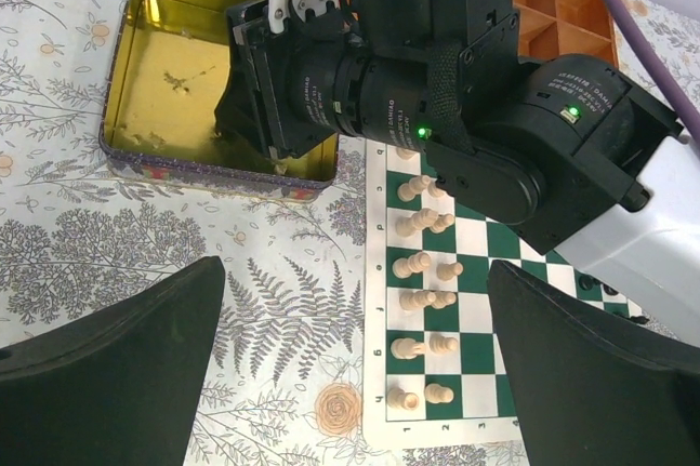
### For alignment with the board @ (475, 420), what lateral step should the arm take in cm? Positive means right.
10.0

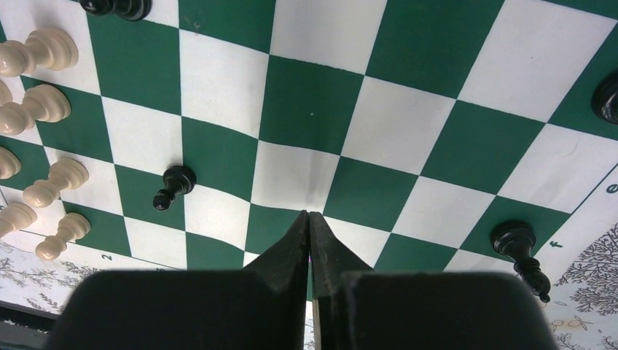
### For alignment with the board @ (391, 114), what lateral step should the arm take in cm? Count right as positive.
3.3

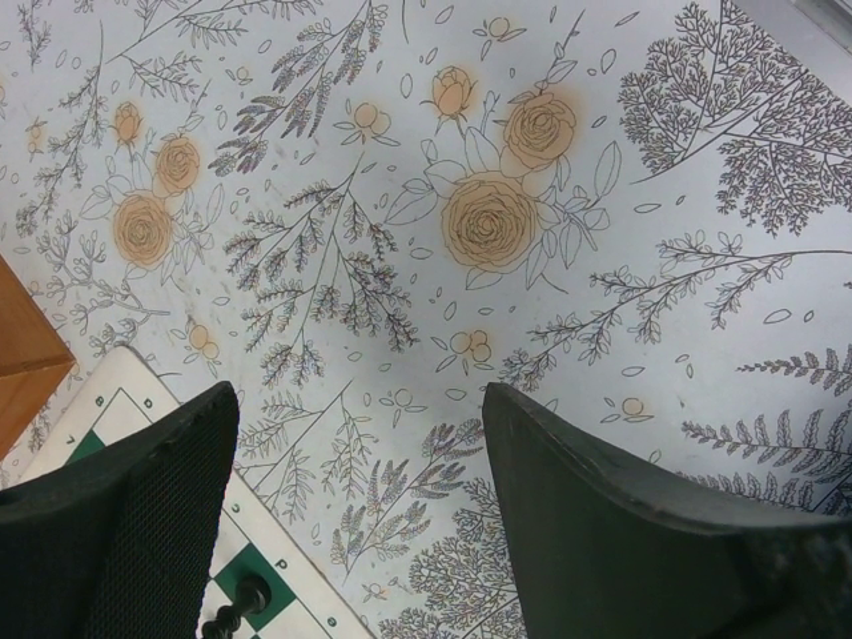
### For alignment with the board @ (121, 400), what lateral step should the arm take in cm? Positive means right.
-13.6

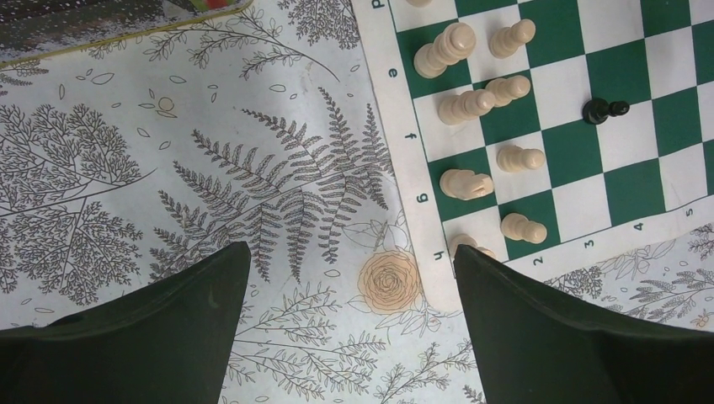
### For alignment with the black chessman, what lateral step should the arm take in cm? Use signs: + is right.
14.5

